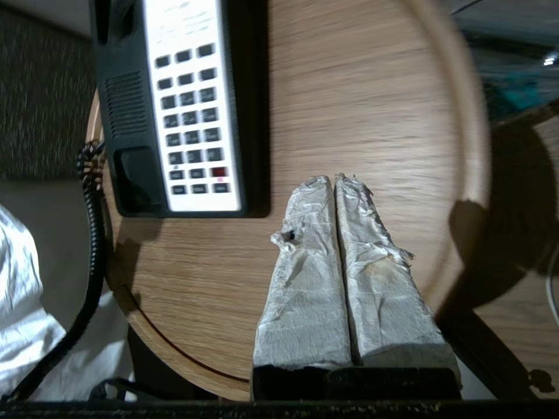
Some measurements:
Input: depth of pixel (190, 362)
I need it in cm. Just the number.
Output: 37.0
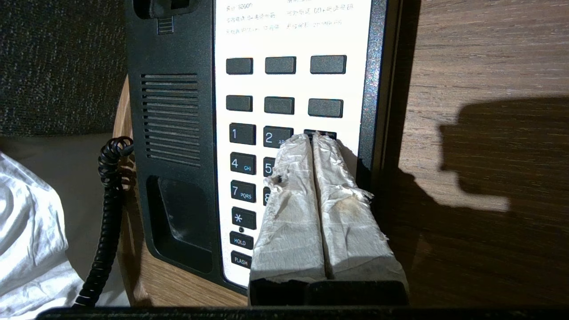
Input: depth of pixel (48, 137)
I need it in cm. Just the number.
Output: 43.8
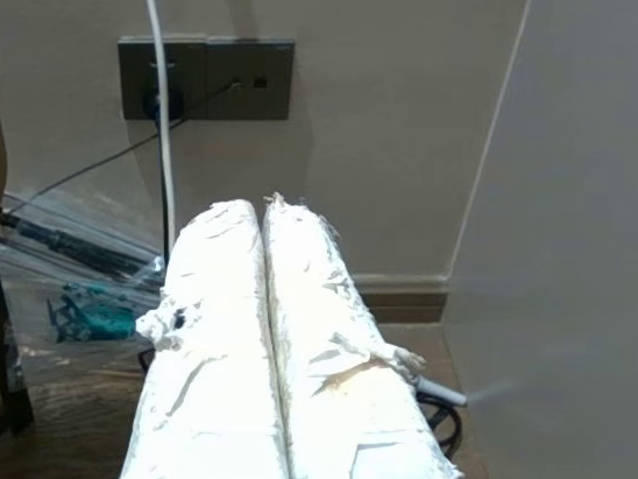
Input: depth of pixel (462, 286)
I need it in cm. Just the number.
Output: 95.3
